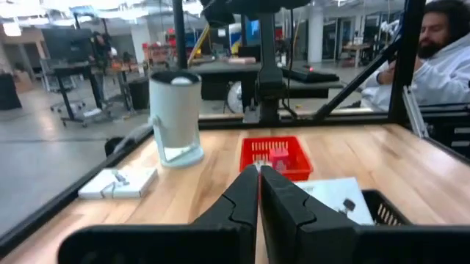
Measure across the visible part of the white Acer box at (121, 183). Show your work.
Actual size ~ 12.0 cm
Opposite edges: (86, 184), (150, 183)
Size in pixels = sqrt((150 - 86)**2 + (184 - 183)**2) = 64 px
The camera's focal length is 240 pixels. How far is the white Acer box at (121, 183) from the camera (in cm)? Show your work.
Distance from the camera = focal length * actual size / size in pixels = 240 * 12.0 / 64 = 45.0 cm
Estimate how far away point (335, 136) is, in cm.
61.6
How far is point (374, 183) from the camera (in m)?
0.407
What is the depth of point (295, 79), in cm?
107.2
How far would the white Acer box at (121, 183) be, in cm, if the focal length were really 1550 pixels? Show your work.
Distance from the camera = focal length * actual size / size in pixels = 1550 * 12.0 / 64 = 290.6 cm
